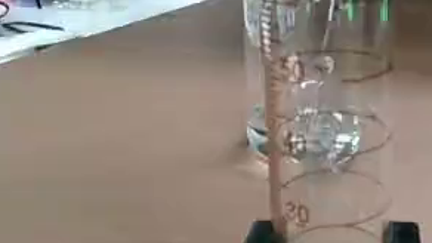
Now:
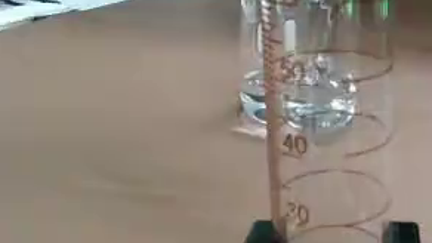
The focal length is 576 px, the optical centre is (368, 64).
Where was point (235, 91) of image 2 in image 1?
[241, 124]
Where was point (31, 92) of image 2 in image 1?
[37, 131]
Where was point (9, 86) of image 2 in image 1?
[15, 125]
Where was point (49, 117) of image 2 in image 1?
[56, 159]
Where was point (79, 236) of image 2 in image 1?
out of view
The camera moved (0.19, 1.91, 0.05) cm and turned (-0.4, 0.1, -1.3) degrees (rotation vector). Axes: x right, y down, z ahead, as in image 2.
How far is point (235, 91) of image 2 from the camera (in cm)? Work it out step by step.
In image 1: (241, 124)
Lens distortion: small
Corrected for the turn = (241, 124) rotated by (0.4, -0.1, 1.3) degrees = (239, 117)
Disparity in y = 117 - 91 = 26 px
Pixels from centre = 117 - 64 = 53 px
Depth = (focal length * move down - pixels from centre * move ahead) / disparity = (576 * 1.91 - 53 * 0.05) / 26 = (1100.16 - 2.65) / 26 = 1097.51 / 26 = 42.2 cm
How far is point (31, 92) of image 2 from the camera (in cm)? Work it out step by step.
In image 1: (37, 131)
Lens distortion: small
Corrected for the turn = (37, 131) rotated by (0.4, -0.1, 1.3) degrees = (35, 119)
Disparity in y = 119 - 92 = 27 px
Pixels from centre = 119 - 64 = 55 px
Depth = (focal length * move down - pixels from centre * move ahead) / disparity = (576 * 1.91 - 55 * 0.05) / 27 = (1100.16 - 2.75) / 27 = 1097.41 / 27 = 40.6 cm
